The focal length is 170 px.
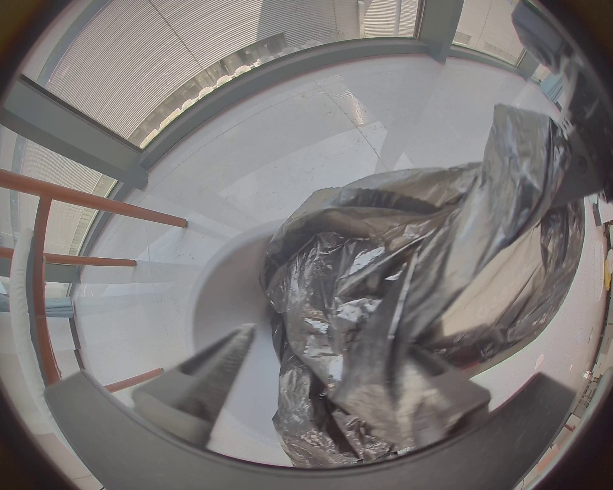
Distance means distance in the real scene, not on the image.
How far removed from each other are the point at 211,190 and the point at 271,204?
222mm

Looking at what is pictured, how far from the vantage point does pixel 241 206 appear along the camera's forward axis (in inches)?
17.17

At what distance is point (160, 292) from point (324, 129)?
2.479 feet

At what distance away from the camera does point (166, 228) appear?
47.5 cm

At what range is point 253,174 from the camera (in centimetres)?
44.7

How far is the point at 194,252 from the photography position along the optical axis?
1.440 feet

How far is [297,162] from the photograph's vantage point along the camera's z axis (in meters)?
0.43

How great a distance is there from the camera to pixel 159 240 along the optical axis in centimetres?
47.5

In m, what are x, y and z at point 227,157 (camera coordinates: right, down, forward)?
(-0.261, -0.290, 0.476)

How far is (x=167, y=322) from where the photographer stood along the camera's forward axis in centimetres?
42.2

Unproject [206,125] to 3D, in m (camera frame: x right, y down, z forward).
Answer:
(-0.418, -0.501, 0.529)

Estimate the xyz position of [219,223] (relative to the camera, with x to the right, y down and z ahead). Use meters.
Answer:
(-0.248, -0.063, 0.439)

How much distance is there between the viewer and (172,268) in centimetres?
44.5

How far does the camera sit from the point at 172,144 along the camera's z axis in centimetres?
51.9

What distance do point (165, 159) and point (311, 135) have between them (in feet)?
2.16

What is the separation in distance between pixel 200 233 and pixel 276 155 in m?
0.33

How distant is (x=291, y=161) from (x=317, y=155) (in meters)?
0.07

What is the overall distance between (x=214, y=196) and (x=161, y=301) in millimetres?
401
